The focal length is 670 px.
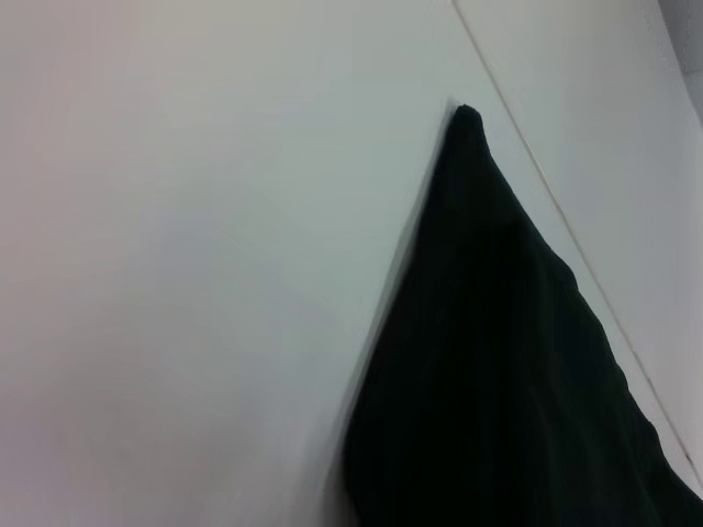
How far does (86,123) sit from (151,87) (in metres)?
0.02

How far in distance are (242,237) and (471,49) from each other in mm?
199

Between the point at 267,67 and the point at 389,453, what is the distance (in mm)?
121

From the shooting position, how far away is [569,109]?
439mm

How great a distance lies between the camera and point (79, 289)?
0.14 metres

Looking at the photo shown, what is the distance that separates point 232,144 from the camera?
17.9 cm

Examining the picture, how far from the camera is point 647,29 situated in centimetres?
72.0

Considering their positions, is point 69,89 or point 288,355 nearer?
point 69,89

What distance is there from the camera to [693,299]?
674 mm

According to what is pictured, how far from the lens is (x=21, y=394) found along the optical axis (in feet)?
0.40

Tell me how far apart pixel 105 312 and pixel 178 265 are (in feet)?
0.07

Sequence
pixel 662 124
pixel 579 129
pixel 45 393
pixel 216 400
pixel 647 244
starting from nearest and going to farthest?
1. pixel 45 393
2. pixel 216 400
3. pixel 579 129
4. pixel 647 244
5. pixel 662 124

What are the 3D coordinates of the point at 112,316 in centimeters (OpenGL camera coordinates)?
(-4.8, -1.0, -14.1)

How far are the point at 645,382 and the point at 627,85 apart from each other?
10.71 inches

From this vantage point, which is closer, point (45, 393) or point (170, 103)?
point (45, 393)

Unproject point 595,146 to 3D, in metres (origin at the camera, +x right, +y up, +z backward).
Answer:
(0.178, 0.085, -0.477)

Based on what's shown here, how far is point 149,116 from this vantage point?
15.8 centimetres

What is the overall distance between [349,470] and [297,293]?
0.173ft

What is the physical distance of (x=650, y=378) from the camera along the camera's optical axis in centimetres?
49.3

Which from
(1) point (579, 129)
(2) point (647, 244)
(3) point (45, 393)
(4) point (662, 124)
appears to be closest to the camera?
(3) point (45, 393)

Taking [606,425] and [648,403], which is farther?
[648,403]

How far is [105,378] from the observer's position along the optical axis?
0.451ft

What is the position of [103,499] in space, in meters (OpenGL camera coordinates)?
(-0.047, -0.045, -0.132)
